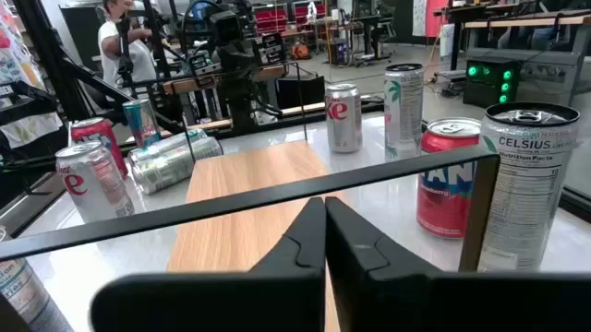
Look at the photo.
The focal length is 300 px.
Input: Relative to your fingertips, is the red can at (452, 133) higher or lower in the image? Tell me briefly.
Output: The red can at (452, 133) is higher in the image.
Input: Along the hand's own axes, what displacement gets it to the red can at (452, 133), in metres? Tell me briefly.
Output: Move 0.165 m right, 0.028 m down and 0.232 m forward.
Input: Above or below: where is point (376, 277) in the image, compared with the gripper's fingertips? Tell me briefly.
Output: Point (376, 277) appears below the gripper's fingertips in the image.
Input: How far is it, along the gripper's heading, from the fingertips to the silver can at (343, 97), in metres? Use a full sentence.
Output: To be level with the silver can at (343, 97), the gripper must still advance 0.439 m.
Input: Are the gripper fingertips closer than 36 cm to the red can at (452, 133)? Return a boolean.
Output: True
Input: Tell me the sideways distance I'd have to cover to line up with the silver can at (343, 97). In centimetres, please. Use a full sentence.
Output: Relative to the jaws, the side-to-side position of the silver can at (343, 97) is 7.1 cm right.
